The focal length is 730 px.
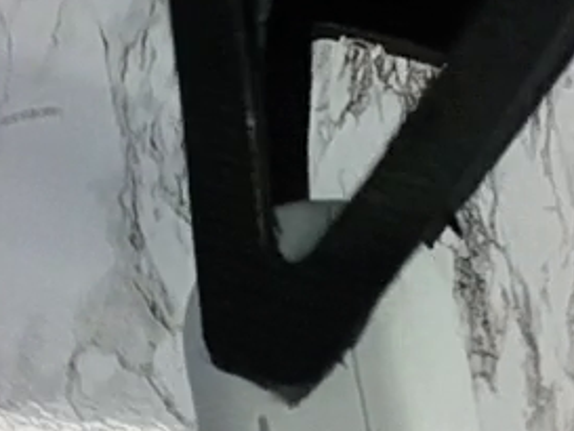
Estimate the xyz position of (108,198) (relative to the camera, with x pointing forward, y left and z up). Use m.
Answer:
(0.299, 0.075, 0.007)

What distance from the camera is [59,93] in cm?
29.3

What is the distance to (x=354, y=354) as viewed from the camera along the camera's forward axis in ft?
0.30

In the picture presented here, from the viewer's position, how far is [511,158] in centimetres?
49.6

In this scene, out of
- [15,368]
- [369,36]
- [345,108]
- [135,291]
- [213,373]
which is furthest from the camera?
[345,108]

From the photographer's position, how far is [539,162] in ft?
1.71

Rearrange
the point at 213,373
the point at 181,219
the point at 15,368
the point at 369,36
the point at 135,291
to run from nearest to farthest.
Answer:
1. the point at 213,373
2. the point at 369,36
3. the point at 15,368
4. the point at 135,291
5. the point at 181,219

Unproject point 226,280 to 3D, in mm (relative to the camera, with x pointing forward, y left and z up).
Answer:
(88, 7, -8)

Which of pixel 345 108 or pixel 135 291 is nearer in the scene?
pixel 135 291

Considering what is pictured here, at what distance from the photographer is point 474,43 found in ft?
0.25

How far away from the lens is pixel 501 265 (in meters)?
0.46

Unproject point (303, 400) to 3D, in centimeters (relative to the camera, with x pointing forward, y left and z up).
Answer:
(9.1, -0.2, -2.4)

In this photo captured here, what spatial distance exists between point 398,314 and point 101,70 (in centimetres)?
24.6

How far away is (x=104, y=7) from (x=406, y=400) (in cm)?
27.2

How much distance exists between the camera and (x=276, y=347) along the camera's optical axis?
0.09 meters

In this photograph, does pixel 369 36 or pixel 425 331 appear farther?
pixel 369 36

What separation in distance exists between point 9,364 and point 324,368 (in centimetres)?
20.7

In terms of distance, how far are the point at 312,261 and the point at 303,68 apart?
0.197 ft

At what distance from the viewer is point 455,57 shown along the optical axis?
0.08 meters

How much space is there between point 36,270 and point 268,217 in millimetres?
211

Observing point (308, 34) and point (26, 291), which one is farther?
point (26, 291)

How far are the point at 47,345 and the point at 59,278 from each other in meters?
0.03

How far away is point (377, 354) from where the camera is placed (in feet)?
0.30
